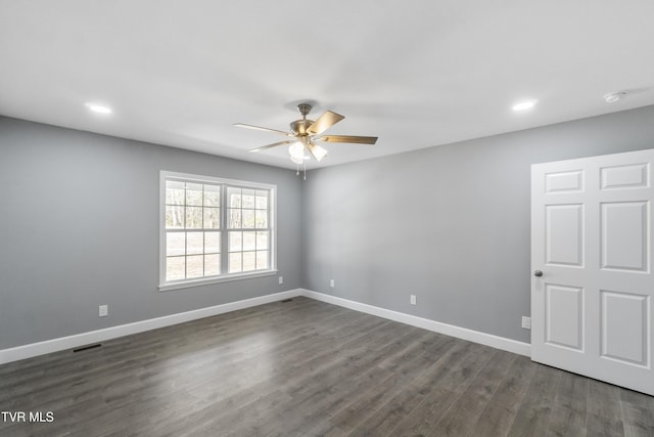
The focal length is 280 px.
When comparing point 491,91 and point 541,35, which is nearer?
point 541,35

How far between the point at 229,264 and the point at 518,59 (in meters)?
4.53

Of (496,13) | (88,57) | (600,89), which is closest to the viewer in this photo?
(496,13)

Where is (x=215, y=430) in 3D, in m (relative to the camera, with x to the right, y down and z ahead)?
(-0.79, 1.50, 2.01)

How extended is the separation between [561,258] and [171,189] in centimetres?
498

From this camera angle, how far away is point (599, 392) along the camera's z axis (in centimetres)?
249

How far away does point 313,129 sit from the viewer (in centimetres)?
255

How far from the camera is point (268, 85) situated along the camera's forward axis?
228cm

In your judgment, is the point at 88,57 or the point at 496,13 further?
the point at 88,57

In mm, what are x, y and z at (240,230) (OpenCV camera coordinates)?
(-1520, 216, 5004)

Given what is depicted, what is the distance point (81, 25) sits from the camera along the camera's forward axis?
161cm

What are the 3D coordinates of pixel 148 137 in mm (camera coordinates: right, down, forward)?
(-2334, -1057, 3721)

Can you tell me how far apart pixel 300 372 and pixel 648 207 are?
11.5 ft

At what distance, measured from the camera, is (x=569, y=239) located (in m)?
2.88

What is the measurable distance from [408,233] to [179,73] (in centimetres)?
343

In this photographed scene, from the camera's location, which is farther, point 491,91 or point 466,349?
point 466,349

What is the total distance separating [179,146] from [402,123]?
315cm

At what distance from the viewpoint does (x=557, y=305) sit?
2.93 metres

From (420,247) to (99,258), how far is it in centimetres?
424

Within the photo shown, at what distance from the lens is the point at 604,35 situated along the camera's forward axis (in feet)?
5.48

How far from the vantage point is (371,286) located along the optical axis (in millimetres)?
4727

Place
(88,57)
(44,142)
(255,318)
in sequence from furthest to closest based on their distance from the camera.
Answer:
(255,318) > (44,142) > (88,57)

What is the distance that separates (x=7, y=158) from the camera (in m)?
3.01
